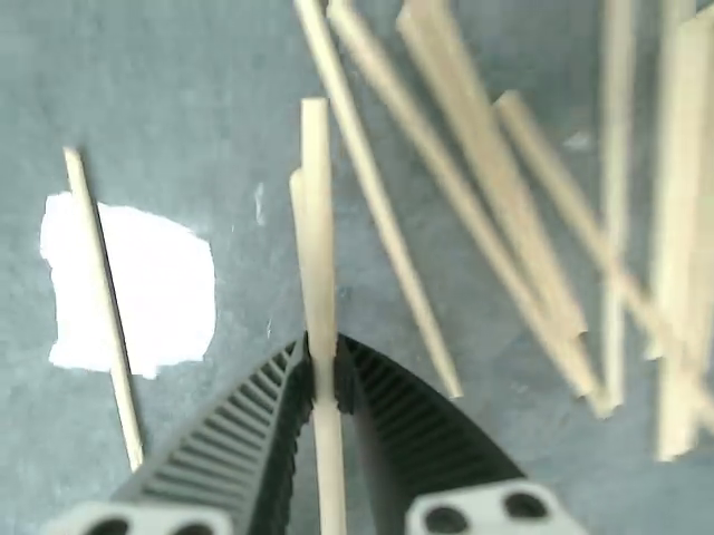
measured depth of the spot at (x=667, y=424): 240mm
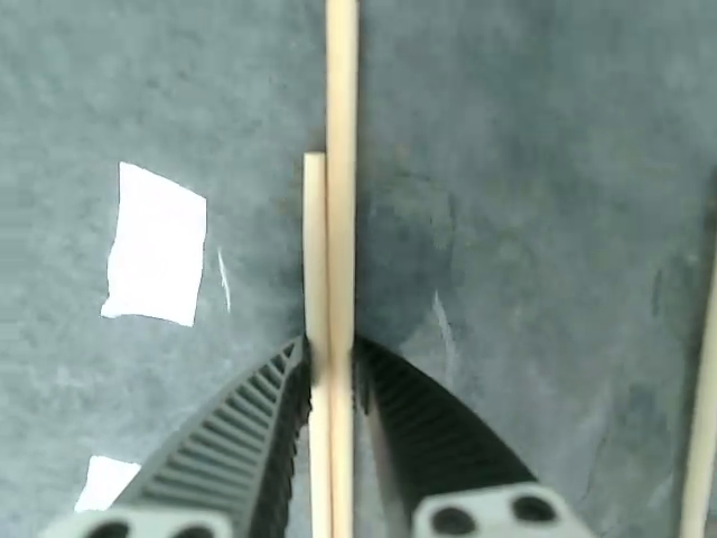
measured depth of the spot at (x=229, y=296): 113mm
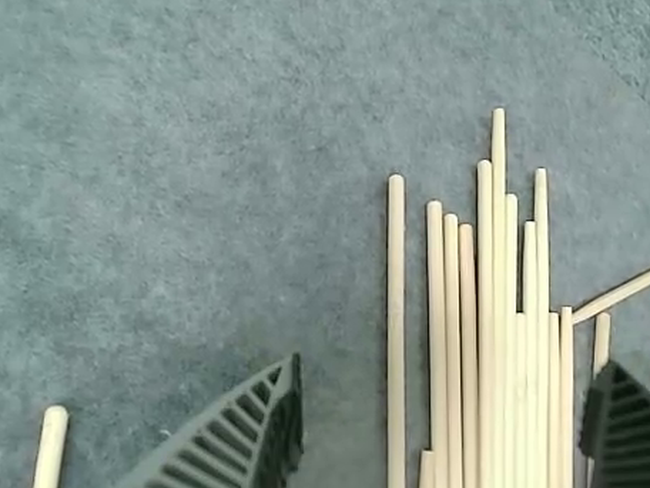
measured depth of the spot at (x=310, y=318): 210mm
